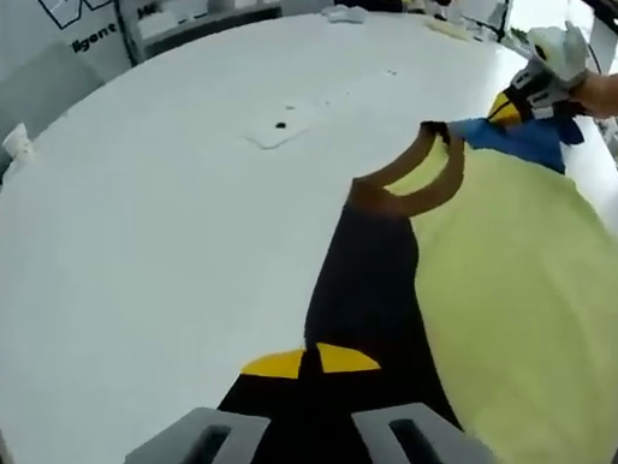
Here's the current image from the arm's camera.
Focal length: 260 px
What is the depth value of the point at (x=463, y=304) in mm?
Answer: The point at (x=463, y=304) appears at a camera distance of 131 mm.
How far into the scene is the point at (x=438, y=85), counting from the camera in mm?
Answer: The z-distance from the camera to the point at (x=438, y=85) is 311 mm.
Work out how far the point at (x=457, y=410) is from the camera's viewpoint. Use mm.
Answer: The camera sees the point at (x=457, y=410) at a depth of 95 mm.
